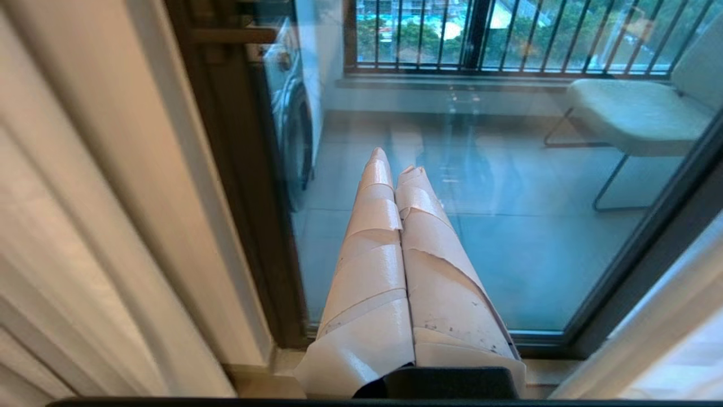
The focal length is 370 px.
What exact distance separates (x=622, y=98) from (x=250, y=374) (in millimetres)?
1200

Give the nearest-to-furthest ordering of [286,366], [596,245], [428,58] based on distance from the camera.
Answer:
[428,58], [596,245], [286,366]

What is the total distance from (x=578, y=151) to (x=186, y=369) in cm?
102.9

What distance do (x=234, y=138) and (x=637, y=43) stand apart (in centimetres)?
69.6

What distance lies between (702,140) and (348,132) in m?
0.654

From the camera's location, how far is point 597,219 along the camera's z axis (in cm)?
81.1

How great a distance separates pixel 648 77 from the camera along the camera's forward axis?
59.4cm

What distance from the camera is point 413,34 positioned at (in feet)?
1.880

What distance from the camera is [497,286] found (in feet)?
3.250

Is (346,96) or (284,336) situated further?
(284,336)

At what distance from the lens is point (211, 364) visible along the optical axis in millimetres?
976

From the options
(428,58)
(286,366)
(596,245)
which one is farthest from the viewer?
(286,366)

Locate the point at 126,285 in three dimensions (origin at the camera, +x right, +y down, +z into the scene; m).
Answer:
(-0.461, 0.145, 0.710)

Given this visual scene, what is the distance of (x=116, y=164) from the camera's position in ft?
2.102

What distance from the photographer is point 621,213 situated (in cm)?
80.3

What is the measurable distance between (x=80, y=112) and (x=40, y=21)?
0.439 feet

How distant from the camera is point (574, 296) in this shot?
101.4 cm

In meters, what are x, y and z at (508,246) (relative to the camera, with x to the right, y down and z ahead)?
(0.351, 0.086, 0.887)

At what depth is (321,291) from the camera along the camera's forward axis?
1085 mm

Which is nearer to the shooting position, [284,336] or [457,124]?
[457,124]

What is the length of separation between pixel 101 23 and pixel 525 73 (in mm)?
630

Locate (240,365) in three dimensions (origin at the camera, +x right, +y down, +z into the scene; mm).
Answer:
(-383, 480, 1139)

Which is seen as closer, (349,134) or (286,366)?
(349,134)
